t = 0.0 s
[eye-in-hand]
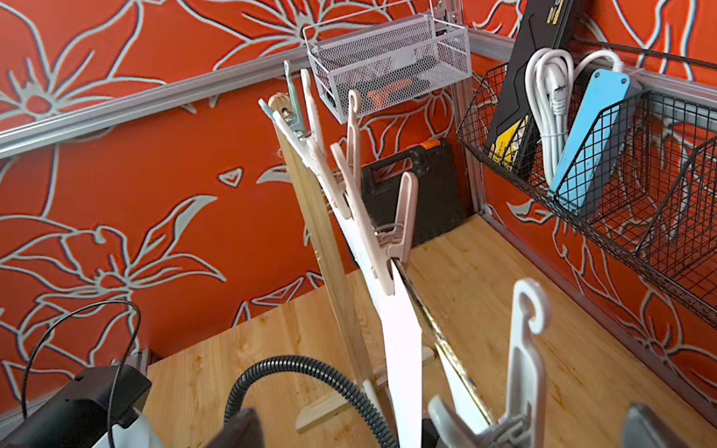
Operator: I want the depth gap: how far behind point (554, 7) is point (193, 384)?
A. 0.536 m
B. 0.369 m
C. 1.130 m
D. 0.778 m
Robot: B. 0.369 m
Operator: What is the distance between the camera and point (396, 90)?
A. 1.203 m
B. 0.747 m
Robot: B. 0.747 m
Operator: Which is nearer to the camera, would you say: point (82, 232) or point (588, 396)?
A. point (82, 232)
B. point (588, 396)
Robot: B. point (588, 396)
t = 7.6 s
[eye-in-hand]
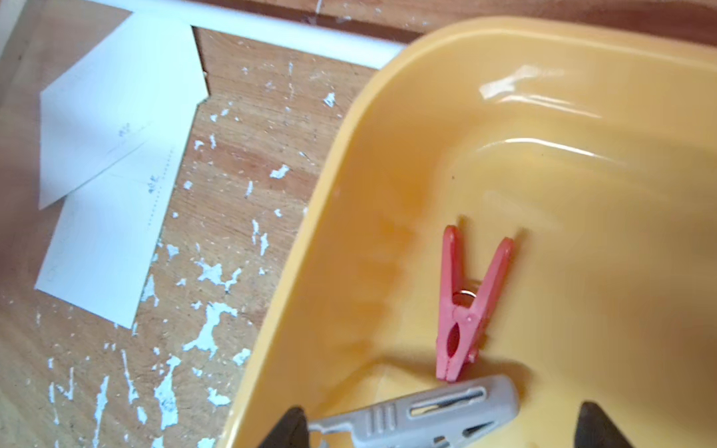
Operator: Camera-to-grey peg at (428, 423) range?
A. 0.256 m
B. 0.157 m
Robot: B. 0.157 m
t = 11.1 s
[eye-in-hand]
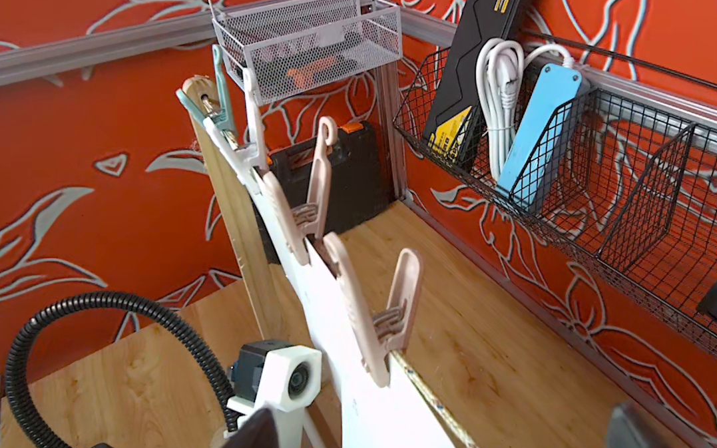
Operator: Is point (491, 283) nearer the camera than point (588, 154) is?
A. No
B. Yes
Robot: A. No
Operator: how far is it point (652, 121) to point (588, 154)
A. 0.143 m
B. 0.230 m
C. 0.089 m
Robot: C. 0.089 m
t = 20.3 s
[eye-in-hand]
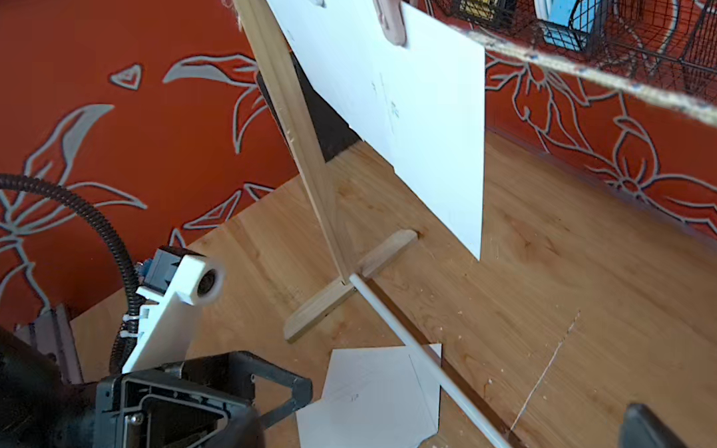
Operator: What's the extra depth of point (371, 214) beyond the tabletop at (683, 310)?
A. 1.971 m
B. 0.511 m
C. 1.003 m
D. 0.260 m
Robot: D. 0.260 m
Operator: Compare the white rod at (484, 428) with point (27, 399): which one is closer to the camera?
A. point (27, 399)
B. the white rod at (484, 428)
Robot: A. point (27, 399)
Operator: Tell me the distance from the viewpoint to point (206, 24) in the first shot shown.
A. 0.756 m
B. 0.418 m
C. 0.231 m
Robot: A. 0.756 m
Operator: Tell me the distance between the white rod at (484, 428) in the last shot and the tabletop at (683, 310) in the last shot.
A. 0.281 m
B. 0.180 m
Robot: A. 0.281 m
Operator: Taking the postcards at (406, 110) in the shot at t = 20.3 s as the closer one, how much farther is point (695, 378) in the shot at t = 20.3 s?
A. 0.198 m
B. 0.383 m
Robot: A. 0.198 m
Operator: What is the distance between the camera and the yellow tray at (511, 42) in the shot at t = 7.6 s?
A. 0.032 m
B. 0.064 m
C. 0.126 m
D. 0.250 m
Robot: C. 0.126 m
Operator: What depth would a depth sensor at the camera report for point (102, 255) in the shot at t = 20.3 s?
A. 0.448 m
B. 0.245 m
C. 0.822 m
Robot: C. 0.822 m
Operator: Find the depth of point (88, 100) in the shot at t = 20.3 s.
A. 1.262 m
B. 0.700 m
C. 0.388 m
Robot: B. 0.700 m
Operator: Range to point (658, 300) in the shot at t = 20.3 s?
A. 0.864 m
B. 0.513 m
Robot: B. 0.513 m
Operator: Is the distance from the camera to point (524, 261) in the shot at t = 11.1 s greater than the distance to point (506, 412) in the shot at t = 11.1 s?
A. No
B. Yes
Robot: B. Yes
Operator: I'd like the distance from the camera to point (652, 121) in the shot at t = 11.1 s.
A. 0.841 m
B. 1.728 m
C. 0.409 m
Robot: C. 0.409 m
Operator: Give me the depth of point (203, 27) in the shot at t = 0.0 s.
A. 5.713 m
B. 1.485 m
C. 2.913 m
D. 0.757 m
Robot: D. 0.757 m
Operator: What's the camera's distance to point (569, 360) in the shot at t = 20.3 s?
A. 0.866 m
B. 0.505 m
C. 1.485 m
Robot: B. 0.505 m
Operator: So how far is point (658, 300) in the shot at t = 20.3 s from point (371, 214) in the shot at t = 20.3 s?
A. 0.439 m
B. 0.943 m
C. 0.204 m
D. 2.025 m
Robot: A. 0.439 m
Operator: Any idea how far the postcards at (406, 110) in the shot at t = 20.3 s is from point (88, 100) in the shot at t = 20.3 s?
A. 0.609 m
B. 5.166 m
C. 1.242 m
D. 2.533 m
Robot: A. 0.609 m
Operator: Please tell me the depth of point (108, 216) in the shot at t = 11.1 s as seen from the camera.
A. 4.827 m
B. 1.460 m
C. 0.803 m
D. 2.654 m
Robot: C. 0.803 m
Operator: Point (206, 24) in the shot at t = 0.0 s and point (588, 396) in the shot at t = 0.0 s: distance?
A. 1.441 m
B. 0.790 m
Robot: B. 0.790 m
